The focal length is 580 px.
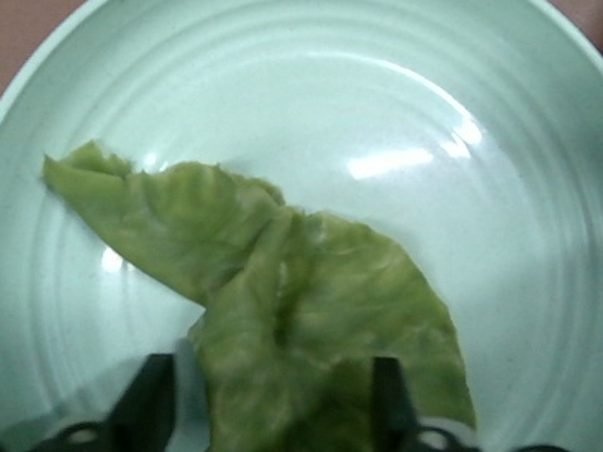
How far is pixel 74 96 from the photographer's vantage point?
155 mm

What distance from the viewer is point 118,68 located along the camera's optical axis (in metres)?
0.159

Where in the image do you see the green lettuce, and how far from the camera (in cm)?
[288,312], 16.1 cm

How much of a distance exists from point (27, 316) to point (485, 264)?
0.132 metres

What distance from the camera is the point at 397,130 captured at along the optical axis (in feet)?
0.579

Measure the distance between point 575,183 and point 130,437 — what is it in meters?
0.143

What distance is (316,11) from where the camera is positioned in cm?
16.8

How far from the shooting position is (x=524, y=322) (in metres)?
0.179

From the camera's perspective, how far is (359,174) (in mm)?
175

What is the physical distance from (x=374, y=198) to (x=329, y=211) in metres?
0.014

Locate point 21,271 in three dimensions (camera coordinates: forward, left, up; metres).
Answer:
(0.156, 0.074, -0.012)

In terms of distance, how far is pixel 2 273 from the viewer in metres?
0.152

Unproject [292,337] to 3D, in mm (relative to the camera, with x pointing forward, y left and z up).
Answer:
(160, 2, -30)

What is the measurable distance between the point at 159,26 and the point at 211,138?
0.114ft

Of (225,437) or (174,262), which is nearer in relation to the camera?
(225,437)

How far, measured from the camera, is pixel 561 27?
0.162m

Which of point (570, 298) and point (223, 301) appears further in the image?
point (570, 298)

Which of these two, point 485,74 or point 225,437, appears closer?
point 225,437

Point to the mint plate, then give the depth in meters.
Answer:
(350, 57), 0.173 meters
